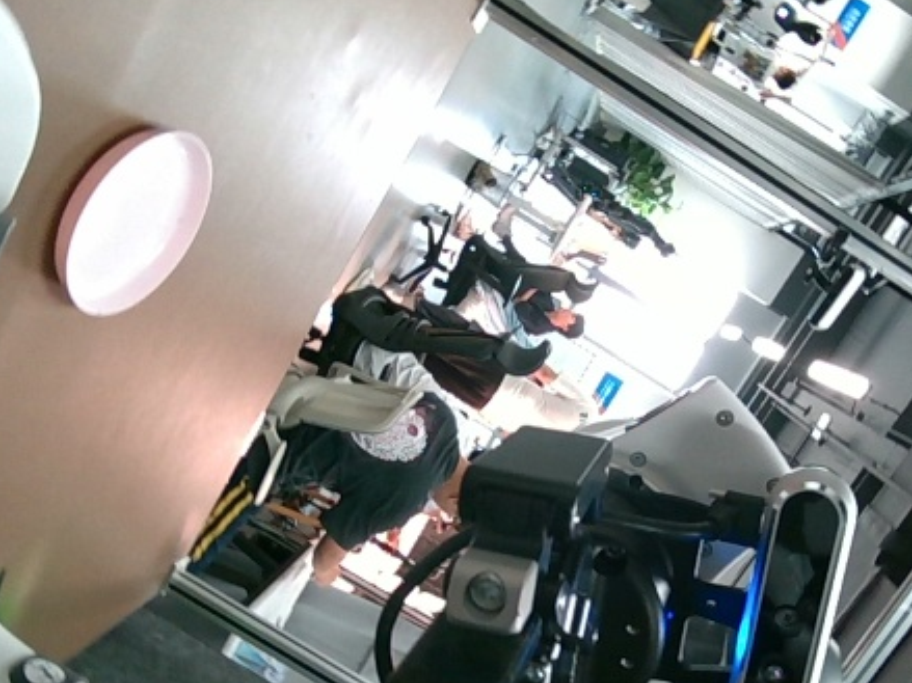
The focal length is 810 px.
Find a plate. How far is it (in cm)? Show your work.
Position in the image: (133, 214)
Edges: (85, 309), (175, 131)
Size in the image = √((175 - 85)² + (309 - 131)²) = 199 px
True size ≈ 18.3 cm
Distance from the camera = focal length · true size / size in the image = 810 · 18.3 / 199 = 74.5 cm
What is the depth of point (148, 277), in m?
0.810
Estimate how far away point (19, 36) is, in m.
0.321
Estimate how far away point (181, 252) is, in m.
0.844
